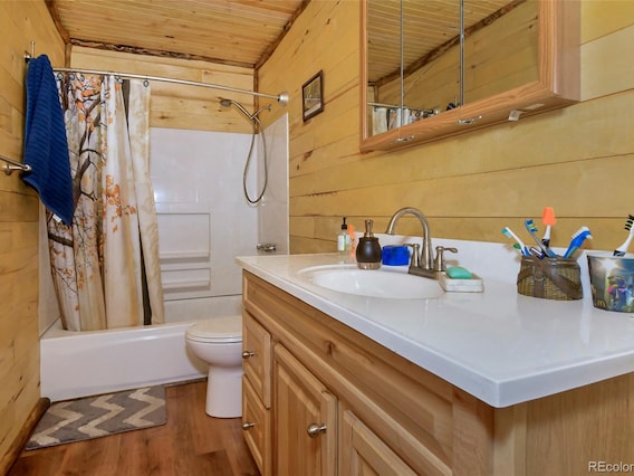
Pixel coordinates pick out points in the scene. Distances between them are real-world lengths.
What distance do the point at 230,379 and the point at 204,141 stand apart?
1.89m

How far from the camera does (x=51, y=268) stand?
2054 millimetres

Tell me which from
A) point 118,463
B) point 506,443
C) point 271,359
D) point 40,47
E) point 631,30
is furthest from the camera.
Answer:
point 40,47

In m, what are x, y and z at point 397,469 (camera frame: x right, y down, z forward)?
(0.13, 0.36, 0.59)

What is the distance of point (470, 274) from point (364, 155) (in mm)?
839

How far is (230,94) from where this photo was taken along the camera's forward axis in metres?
3.06

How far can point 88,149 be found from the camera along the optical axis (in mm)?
2191

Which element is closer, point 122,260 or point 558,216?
point 558,216

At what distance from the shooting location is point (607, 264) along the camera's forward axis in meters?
0.71

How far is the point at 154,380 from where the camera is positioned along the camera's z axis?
7.11 ft

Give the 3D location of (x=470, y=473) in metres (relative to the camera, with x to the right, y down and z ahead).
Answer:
(0.18, 0.28, 0.46)

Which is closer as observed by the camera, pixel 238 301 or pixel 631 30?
pixel 631 30

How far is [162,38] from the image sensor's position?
2.61 meters

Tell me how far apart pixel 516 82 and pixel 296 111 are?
1567mm

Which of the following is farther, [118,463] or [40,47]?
[40,47]

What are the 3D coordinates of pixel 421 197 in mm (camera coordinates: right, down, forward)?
(353, -139, 1290)

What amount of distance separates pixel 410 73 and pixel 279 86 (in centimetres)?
150

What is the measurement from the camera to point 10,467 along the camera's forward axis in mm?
1453

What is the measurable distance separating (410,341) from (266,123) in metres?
2.62

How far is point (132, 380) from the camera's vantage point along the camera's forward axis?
83.0 inches

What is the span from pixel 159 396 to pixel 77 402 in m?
0.41

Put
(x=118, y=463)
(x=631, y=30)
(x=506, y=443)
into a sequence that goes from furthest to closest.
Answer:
(x=118, y=463)
(x=631, y=30)
(x=506, y=443)

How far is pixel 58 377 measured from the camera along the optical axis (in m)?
1.95
